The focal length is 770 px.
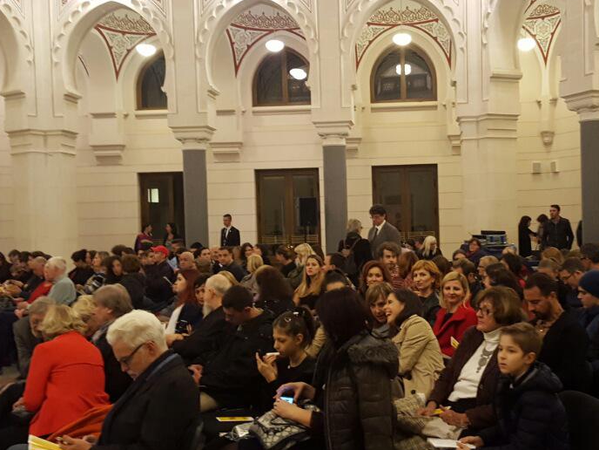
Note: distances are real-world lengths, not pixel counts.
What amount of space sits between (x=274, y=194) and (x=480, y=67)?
5.80 meters

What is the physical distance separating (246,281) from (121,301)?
9.26 feet

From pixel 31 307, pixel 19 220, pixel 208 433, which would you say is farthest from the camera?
pixel 19 220

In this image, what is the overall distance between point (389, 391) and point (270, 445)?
604mm

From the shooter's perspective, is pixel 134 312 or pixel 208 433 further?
pixel 208 433

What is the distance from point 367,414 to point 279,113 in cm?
1340

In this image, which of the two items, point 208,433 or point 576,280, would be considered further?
point 576,280

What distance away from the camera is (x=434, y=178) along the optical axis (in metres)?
15.8

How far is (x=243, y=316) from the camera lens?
4532mm

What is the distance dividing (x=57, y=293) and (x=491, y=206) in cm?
726

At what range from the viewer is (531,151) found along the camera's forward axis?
14.8 metres

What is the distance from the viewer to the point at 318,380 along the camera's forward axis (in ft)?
11.3

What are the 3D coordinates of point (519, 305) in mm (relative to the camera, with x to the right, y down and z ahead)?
(1098, 404, 3780)

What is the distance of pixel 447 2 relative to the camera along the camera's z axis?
476 inches

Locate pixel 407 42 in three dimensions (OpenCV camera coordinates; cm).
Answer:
(217, -366, 1526)

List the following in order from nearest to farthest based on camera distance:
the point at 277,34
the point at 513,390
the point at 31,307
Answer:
the point at 513,390, the point at 31,307, the point at 277,34

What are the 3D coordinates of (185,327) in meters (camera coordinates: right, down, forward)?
(-0.87, 0.79, 6.11)

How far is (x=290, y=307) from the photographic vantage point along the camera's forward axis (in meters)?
4.98

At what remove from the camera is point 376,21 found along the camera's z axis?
15255 millimetres

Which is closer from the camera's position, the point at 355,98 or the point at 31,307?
the point at 31,307

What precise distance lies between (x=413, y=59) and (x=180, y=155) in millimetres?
5295

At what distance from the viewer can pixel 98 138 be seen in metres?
16.5

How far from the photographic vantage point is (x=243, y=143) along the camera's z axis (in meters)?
16.2
